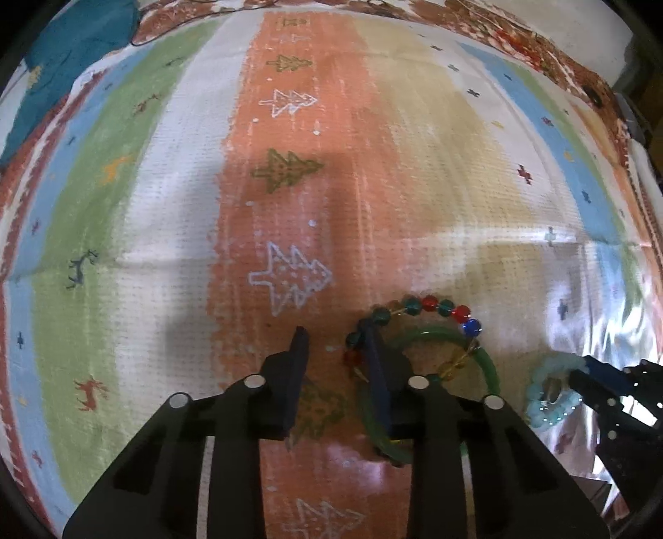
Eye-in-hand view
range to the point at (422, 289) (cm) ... 12.9
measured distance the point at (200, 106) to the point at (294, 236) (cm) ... 14.3
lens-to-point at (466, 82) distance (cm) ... 20.0
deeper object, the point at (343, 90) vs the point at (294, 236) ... point at (343, 90)
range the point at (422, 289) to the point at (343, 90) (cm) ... 16.5
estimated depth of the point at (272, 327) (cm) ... 11.6
